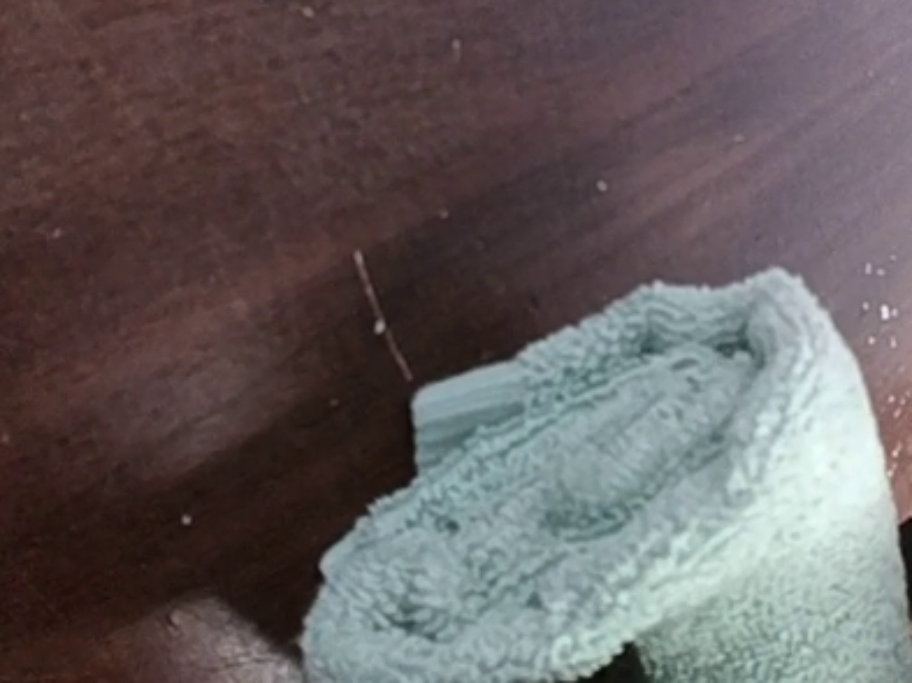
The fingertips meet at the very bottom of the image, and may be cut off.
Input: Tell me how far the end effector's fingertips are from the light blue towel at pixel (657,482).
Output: 3 cm
